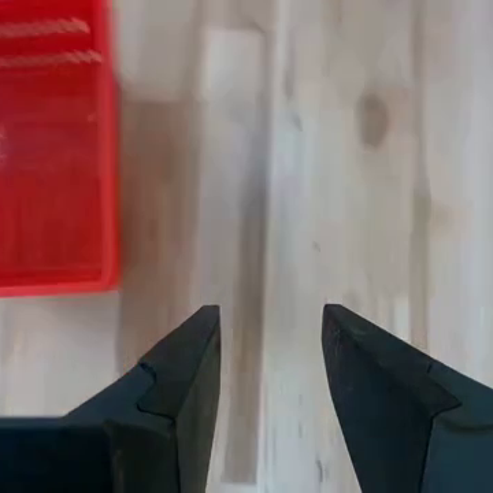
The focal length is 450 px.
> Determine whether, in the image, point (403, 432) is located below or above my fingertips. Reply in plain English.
Point (403, 432) appears below the fingertips in the image.
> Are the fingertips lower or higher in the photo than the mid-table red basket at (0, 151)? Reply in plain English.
In the photo, the fingertips appear lower than the mid-table red basket at (0, 151).
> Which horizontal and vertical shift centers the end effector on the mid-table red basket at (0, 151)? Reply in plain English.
Move 15.5 cm to the left and 2.0 cm up.
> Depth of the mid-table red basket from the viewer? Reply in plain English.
About 27.0 cm.
